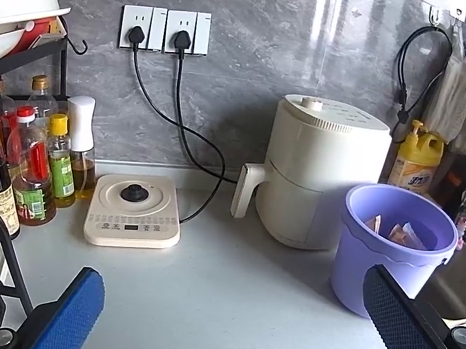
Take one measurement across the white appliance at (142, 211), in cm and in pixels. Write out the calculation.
True span ≈ 17.1 cm
Edges: (88, 209), (178, 213)
Apparent span = √((178 − 88)² + (213 − 209)²) = 90 px
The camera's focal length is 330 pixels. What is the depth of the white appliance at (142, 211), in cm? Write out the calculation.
Depth = focal length × true span ÷ apparent span = 330 × 17.1 ÷ 90 = 62.7 cm
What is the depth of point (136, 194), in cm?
62.8
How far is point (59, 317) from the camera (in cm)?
7.8
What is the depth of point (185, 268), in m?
0.521
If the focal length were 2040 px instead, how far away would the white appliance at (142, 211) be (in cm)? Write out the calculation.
Depth = focal length × true span ÷ apparent span = 2040 × 17.1 ÷ 90 = 387.6 cm
